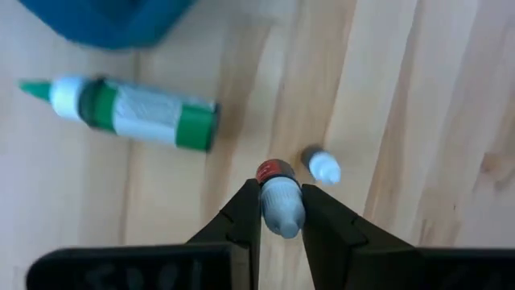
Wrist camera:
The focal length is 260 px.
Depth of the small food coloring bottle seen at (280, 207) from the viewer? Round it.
Approximately 9 centimetres.
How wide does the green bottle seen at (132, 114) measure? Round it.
Approximately 3 centimetres.
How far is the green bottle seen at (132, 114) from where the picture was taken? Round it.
It's roughly 15 centimetres from the lens.
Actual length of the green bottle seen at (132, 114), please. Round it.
Roughly 12 centimetres.
